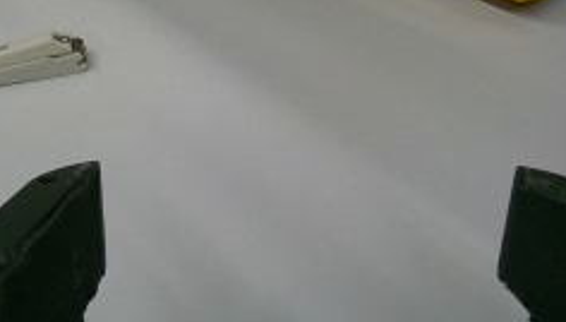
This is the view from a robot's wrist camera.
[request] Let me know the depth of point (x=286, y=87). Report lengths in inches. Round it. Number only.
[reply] 8
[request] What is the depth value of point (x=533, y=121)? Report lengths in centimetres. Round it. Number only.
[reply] 20
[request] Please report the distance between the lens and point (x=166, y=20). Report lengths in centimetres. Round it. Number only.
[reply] 24
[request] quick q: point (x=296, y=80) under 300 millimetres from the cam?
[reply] Yes
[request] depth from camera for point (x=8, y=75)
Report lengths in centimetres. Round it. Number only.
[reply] 21
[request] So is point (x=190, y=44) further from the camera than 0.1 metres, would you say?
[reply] Yes
